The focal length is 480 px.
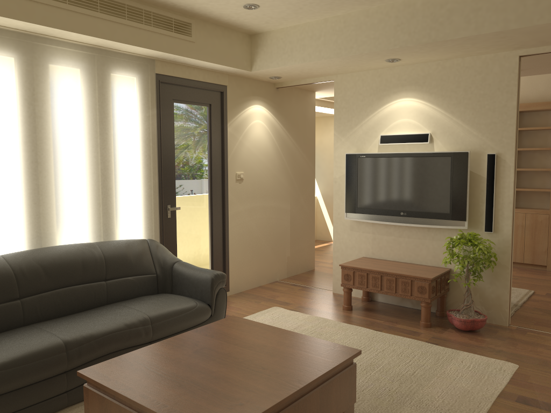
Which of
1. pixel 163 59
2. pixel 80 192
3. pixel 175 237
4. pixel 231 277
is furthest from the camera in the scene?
pixel 231 277

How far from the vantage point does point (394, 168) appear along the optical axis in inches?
200

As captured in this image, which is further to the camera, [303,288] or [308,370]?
[303,288]

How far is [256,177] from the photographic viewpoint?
5976 mm

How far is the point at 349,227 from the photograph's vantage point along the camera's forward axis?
5612mm

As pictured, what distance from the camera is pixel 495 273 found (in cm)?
463

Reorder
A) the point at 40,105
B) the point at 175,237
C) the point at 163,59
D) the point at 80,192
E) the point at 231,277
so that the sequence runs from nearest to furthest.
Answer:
the point at 40,105, the point at 80,192, the point at 163,59, the point at 175,237, the point at 231,277

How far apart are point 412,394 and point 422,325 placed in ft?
4.71

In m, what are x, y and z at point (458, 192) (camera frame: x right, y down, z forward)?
(1.79, -0.13, 4.68)

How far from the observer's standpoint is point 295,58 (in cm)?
497

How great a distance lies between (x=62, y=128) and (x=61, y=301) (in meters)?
1.44

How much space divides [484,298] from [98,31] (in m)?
4.29

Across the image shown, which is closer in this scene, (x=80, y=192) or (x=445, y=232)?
(x=80, y=192)

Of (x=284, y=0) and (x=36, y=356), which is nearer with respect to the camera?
(x=36, y=356)

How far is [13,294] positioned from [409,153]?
3.80 metres

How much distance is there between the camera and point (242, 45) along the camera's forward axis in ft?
17.1

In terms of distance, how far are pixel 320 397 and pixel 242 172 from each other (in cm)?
362

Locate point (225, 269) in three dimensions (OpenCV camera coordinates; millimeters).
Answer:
(-587, 740, 5632)

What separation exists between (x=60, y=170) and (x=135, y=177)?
0.74 m

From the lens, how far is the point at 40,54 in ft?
12.5

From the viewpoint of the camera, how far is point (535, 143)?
284 inches

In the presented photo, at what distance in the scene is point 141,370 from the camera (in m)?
2.53

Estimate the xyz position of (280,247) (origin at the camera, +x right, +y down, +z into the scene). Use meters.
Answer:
(0.07, 0.56, 6.44)
